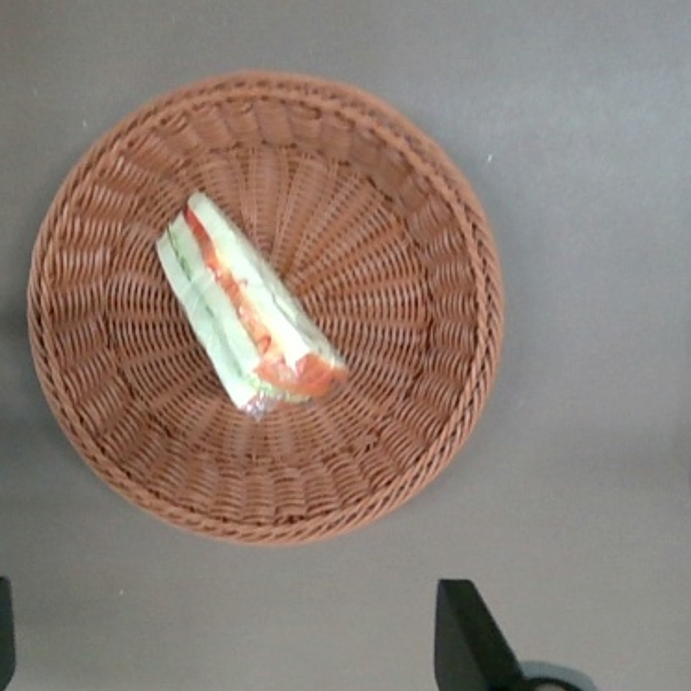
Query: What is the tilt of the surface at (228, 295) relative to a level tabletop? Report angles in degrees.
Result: 39
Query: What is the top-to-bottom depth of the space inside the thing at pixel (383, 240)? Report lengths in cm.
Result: 4.5
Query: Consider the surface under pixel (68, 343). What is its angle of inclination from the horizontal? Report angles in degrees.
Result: 53
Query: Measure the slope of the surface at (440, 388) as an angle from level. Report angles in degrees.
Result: 54
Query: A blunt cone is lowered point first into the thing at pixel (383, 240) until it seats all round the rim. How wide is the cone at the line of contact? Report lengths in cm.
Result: 27.3
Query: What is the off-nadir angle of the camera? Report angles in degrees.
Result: 11
